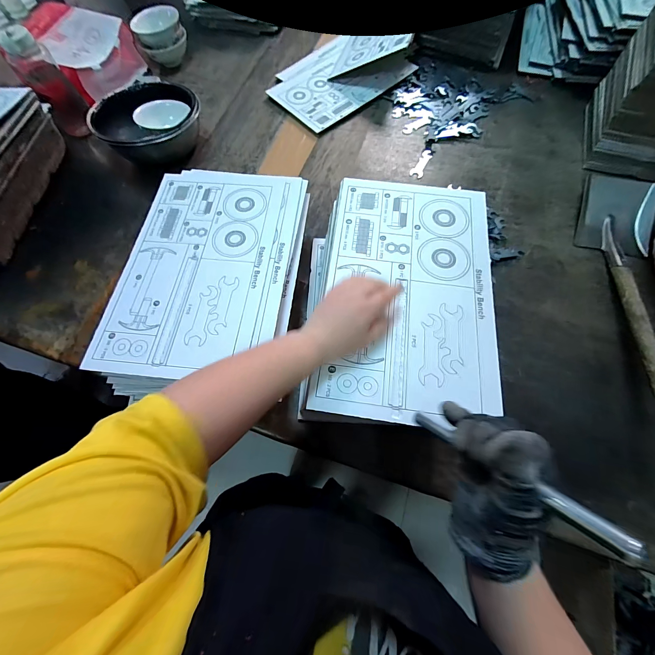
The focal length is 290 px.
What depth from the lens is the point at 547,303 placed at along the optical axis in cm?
57.5

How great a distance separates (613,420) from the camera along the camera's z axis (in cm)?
48.1

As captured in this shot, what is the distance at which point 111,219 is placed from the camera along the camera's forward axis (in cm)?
67.9

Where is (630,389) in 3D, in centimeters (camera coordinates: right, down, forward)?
(50.8, 10.4, 49.2)

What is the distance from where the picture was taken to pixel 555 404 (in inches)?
19.74

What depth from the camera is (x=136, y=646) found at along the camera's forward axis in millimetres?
120

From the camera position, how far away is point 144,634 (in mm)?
126

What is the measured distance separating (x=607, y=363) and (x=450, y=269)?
14.34 inches

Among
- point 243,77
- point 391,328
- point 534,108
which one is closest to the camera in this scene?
point 391,328

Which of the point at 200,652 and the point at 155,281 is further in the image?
the point at 155,281

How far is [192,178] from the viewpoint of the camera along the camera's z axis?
544mm

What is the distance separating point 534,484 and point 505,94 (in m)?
1.037

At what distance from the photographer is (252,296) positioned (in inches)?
17.32

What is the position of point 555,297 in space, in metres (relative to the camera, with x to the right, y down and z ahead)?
(0.446, -0.058, 0.574)

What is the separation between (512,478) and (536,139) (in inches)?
35.65

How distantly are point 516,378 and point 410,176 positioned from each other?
50.9cm

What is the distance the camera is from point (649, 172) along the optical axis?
0.661 metres

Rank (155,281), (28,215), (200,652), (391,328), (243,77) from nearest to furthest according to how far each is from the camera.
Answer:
(200,652), (391,328), (155,281), (28,215), (243,77)

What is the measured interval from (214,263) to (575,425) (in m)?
0.650

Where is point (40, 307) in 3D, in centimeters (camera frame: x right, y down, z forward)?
(-58.2, -4.1, 59.5)

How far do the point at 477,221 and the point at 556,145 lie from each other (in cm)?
54.7

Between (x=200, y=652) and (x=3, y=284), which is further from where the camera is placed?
(x=3, y=284)
